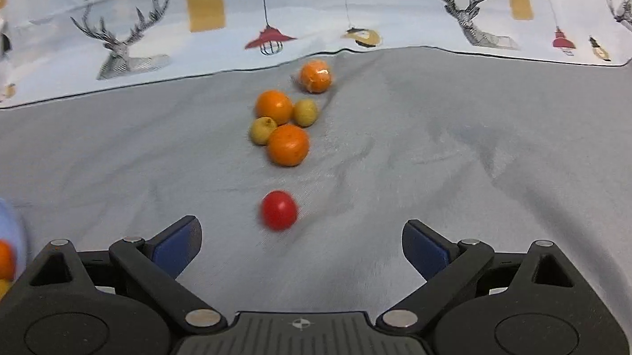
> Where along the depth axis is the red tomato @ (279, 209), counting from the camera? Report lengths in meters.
0.246 meters
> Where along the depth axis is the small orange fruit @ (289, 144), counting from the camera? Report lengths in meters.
0.296 meters
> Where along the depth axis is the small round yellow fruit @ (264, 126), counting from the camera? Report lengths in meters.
0.321 meters
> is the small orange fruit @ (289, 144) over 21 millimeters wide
Yes
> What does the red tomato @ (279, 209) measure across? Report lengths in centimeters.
2.8 centimeters
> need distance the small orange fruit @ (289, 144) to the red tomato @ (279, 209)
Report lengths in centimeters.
6.9 centimeters
